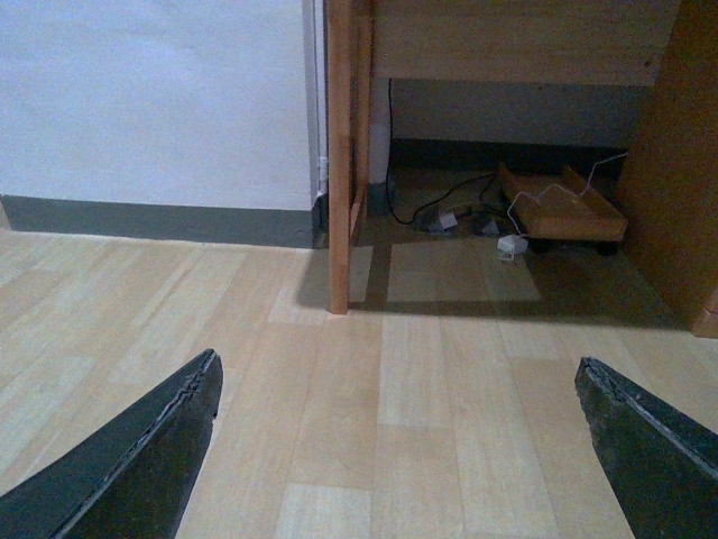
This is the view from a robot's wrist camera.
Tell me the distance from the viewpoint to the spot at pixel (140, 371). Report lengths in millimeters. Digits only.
814
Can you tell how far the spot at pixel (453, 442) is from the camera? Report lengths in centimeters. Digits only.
69.0
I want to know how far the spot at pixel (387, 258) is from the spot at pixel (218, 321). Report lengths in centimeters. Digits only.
46.2
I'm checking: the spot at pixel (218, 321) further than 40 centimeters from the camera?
Yes.
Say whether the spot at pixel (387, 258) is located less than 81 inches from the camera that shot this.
Yes.
